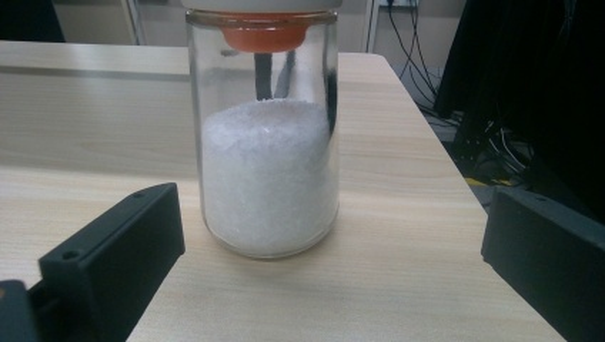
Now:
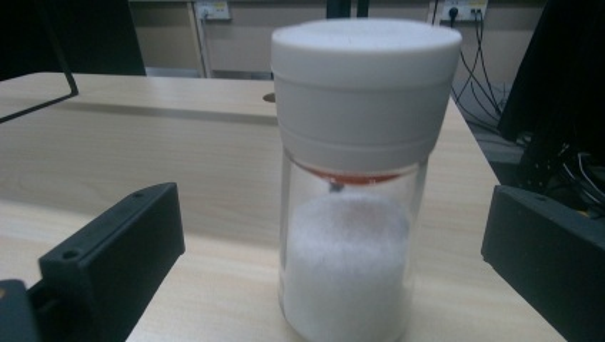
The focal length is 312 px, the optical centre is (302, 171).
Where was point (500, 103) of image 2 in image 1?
[436, 87]
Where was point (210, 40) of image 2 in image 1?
[145, 21]
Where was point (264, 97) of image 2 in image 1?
hidden
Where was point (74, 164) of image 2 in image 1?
out of view
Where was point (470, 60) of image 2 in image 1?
[407, 44]
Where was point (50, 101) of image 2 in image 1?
out of view
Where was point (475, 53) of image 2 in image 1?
[412, 37]
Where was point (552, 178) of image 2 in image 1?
[481, 153]
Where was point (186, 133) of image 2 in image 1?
[115, 90]
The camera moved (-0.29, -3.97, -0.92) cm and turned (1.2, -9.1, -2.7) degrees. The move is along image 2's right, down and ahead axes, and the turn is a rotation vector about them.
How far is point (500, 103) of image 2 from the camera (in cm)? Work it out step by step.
In image 1: (436, 87)
Lens distortion: small
Corrected for the turn = (436, 87) rotated by (-1.2, 9.1, 2.7) degrees = (503, 95)
Disparity in y = 95 - 103 = -8 px, too small to triangulate
Depth by eye ~ 145.6 cm
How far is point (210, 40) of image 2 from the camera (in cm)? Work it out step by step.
In image 1: (145, 21)
Lens distortion: small
Corrected for the turn = (145, 21) rotated by (-1.2, 9.1, 2.7) degrees = (210, 32)
Disparity in y = 32 - 40 = -8 px, too small to triangulate
Depth by eye ~ 173.0 cm
